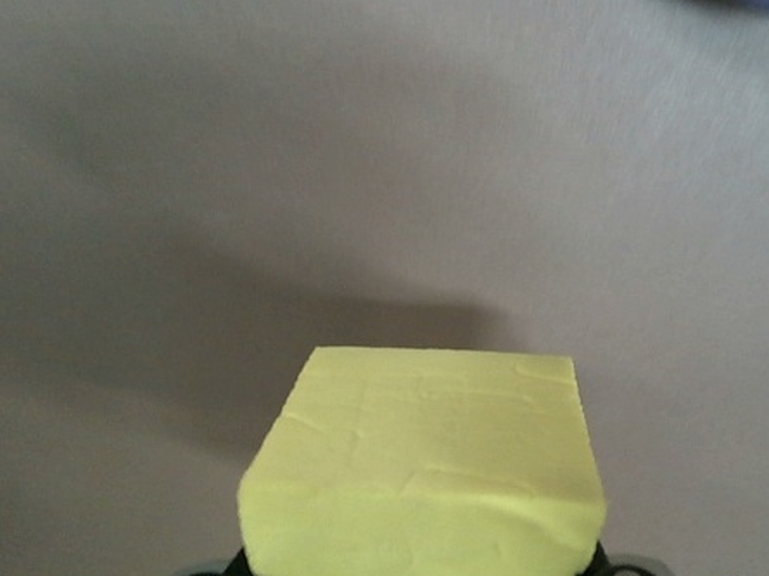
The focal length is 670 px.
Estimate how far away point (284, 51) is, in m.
0.180
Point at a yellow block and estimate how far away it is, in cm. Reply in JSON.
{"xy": [422, 499], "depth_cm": 11.0}
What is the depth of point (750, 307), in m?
0.201
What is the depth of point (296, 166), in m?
0.190
